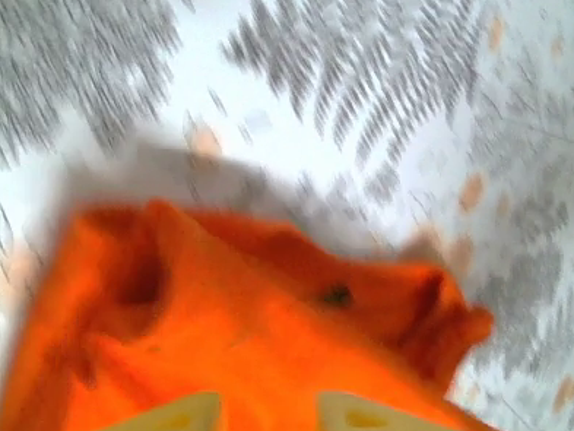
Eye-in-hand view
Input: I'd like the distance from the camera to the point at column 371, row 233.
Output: Roughly 247 mm from the viewpoint.
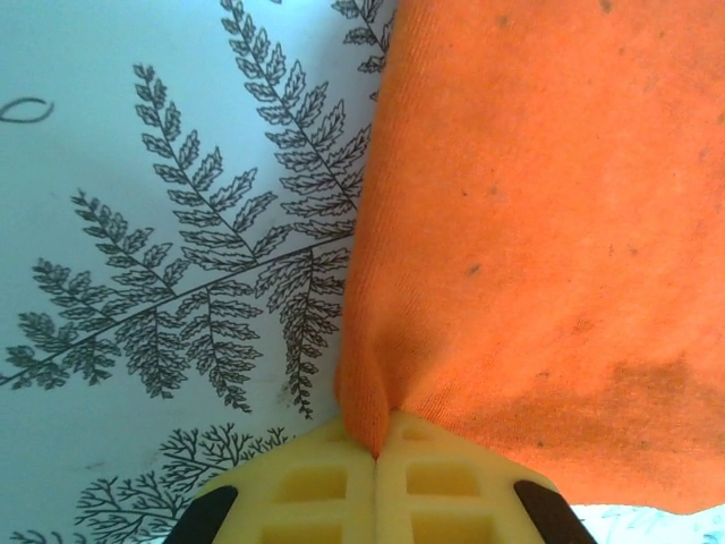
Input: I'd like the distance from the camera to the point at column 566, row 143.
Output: Roughly 90 mm from the viewpoint.
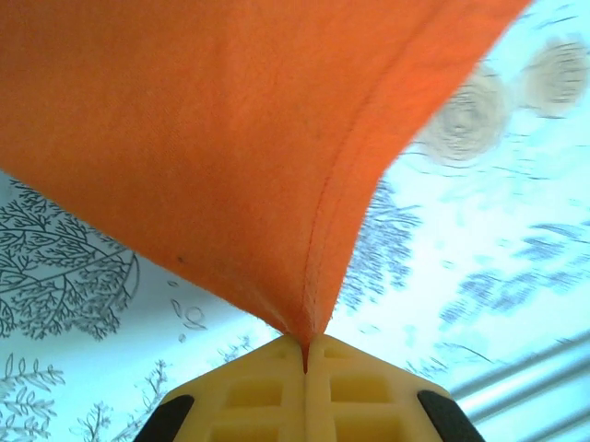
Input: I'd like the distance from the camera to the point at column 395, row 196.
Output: Roughly 129 mm from the viewpoint.
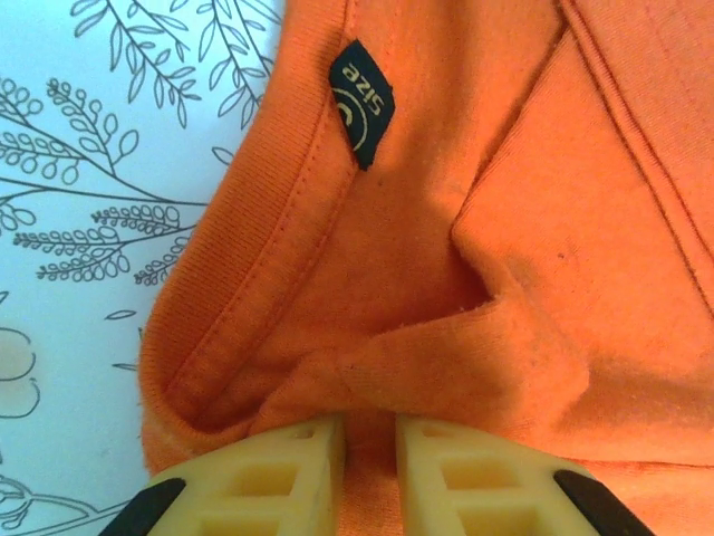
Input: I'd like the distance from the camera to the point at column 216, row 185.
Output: Roughly 84 mm from the viewpoint.
